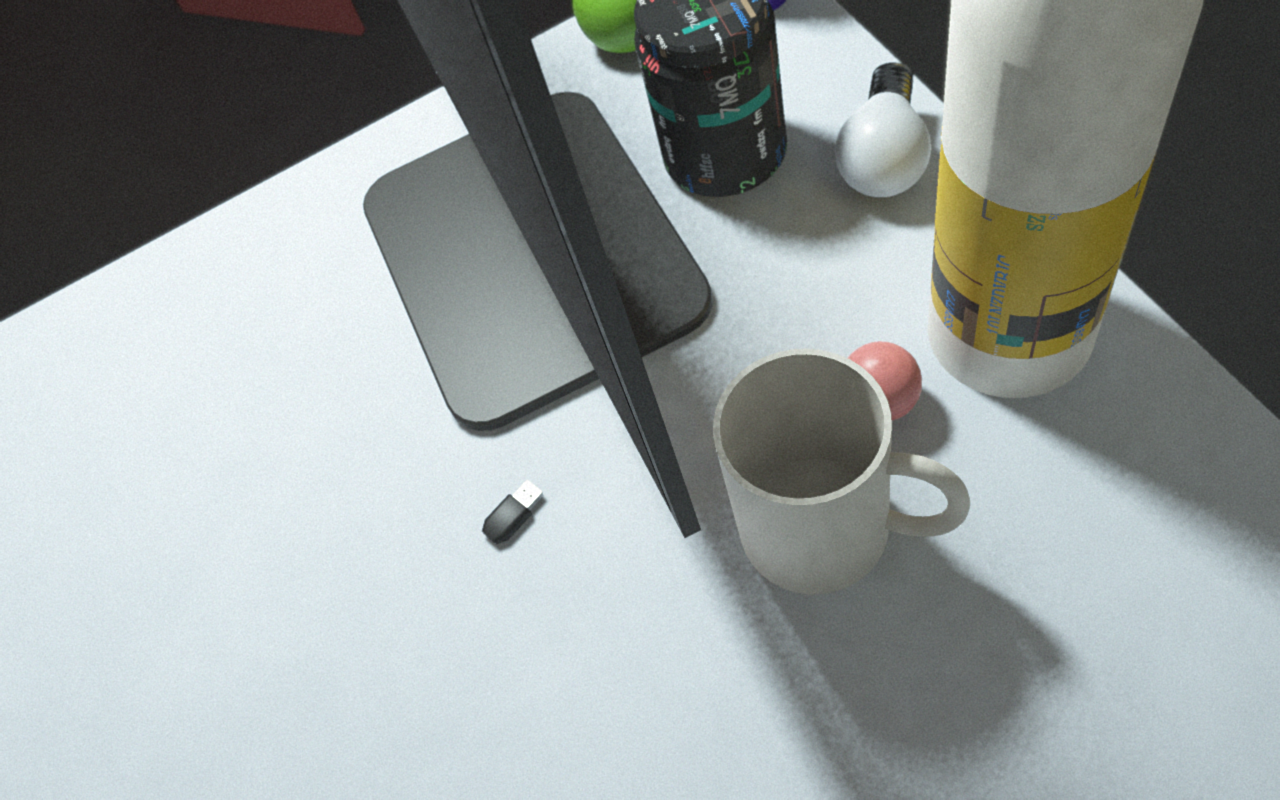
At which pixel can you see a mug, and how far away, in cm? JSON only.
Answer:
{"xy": [816, 451], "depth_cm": 57.9}

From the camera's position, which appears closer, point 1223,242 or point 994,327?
point 994,327

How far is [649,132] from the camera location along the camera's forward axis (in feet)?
2.390

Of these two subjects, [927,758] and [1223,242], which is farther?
[1223,242]

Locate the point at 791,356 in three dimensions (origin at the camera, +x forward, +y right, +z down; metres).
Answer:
(0.498, 0.068, -0.020)

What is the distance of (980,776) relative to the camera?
1.639ft

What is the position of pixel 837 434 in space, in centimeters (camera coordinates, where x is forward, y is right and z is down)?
(55.5, 9.9, 1.7)

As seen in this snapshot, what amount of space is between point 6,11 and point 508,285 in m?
1.779

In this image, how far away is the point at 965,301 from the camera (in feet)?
1.756

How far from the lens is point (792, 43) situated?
74.5 centimetres

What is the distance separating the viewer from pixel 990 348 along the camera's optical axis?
0.554 m

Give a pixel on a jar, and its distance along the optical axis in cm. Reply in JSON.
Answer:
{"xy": [713, 91], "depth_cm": 60.7}

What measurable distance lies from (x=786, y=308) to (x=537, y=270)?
0.505 feet

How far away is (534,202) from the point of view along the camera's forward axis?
0.344 m

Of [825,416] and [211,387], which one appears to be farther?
[211,387]

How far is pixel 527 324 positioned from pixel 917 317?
226 mm

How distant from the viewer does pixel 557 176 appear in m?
0.271

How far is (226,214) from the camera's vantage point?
0.763m

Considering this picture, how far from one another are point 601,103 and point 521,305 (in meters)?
0.173
